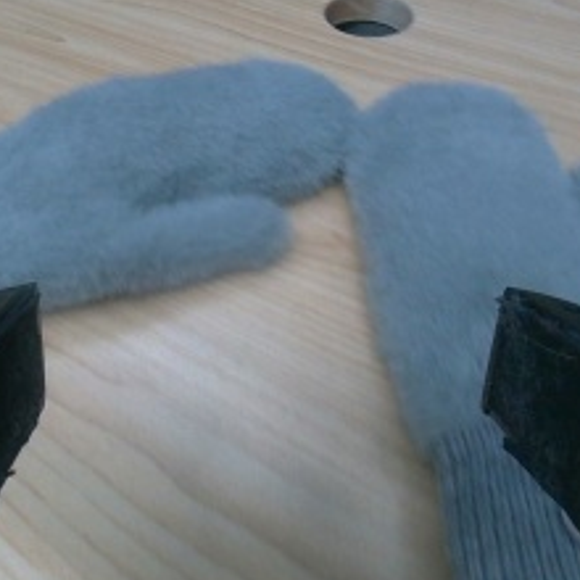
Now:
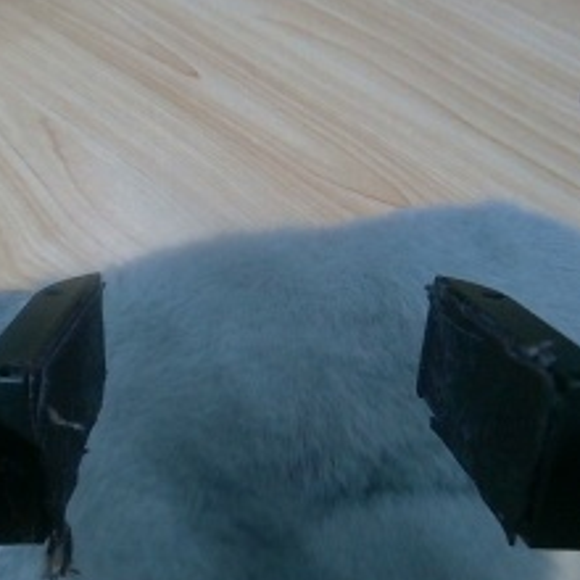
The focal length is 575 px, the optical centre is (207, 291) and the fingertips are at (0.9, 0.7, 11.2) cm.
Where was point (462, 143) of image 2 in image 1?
[245, 48]
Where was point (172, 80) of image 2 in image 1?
[46, 45]
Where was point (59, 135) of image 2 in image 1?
out of view
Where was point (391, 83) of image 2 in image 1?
[196, 23]
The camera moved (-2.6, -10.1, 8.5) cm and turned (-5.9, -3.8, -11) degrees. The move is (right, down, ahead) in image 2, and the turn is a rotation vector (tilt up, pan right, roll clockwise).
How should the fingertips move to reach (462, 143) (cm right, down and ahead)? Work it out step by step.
Same point in image 1: (245, 48)
Lens distortion: small
With the camera's turn undone = (245, 48) rotated by (5.9, 3.8, 11) degrees = (341, -11)
Shift in y = -11 - 143 = -154 px
Pixels from centre = -11 - 291 = -302 px
Depth = (focal length × move down - pixels from centre × move ahead) / shift = (575 × (-10.1) - (-302) × 8.5) / (-154) = (-5807.5 - (-2567)) / (-154) = -3240.5 / (-154) = 21.0 cm
Right of the camera = (x - centre x) × depth / focal length = (462 - 207) × 21.0 / 575 = 9.3 cm
Down from the camera = (y - centre y) × depth / focal length = (143 - 291) × 21.0 / 575 = -5.4 cm
Offset = (right, down, depth) - fingertips = (9.3, -5.4, 21.0) - (0.9, 0.7, 11.2) = (8.4, -6.1, 9.8) cm
Between the fingers? no
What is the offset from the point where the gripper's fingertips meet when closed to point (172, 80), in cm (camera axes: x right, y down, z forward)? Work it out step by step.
Same point in image 1: (46, 45)
Lens distortion: small
With the camera's turn undone = (46, 45) rotated by (5.9, 3.8, 11) degrees = (136, -48)
Shift in y = -48 - 80 = -128 px
Pixels from centre = -48 - 291 = -339 px
Depth = (focal length × move down - pixels from centre × move ahead) / shift = (575 × (-10.1) - (-339) × 8.5) / (-128) = (-5807.5 - (-2881.5)) / (-128) = -2926 / (-128) = 22.9 cm
Right of the camera = (x - centre x) × depth / focal length = (172 - 207) × 22.9 / 575 = -1.4 cm
Down from the camera = (y - centre y) × depth / focal length = (80 - 291) × 22.9 / 575 = -8.4 cm
Offset = (right, down, depth) - fingertips = (-1.4, -8.4, 22.9) - (0.9, 0.7, 11.2) = (-2.3, -9.1, 11.7) cm
Between the fingers? no
